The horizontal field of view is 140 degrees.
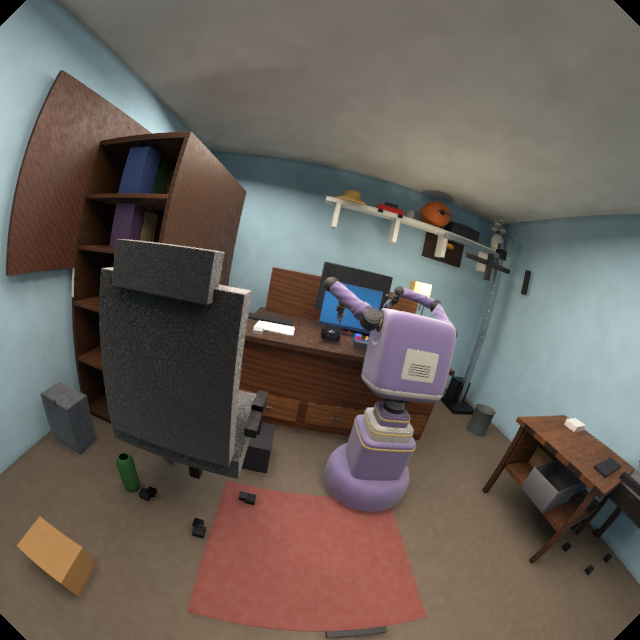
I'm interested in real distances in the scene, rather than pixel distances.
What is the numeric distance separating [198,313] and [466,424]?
302.7 centimetres

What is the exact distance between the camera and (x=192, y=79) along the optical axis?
1182mm

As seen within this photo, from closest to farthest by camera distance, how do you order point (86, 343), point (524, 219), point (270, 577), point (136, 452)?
point (270, 577), point (136, 452), point (86, 343), point (524, 219)

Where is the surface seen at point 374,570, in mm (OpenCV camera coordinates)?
(274, 1258, 865)

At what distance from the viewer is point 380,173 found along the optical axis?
2.743 m

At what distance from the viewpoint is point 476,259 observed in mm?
2348

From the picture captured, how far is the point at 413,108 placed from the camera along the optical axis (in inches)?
51.83

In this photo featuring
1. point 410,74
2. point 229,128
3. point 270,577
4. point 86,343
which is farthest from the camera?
point 229,128

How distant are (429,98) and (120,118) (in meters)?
2.071

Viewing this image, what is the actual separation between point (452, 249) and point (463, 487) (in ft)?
9.216

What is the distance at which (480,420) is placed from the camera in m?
2.285

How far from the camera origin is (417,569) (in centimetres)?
86.3

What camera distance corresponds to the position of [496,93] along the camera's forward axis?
838 millimetres

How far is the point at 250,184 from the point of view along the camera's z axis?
2871 mm

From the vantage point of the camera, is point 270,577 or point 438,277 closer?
point 270,577

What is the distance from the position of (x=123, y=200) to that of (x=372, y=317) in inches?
65.47

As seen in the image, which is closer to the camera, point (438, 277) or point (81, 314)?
point (81, 314)

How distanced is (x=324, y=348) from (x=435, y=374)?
804 millimetres

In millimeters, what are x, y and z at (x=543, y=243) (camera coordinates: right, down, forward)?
(2633, -901, 2198)

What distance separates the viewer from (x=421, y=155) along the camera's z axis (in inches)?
78.60

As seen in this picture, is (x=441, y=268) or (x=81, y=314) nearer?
(x=81, y=314)

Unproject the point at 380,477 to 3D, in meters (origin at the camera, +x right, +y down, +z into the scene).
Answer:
(0.361, 0.939, 1.338)

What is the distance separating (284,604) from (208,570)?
36.9cm
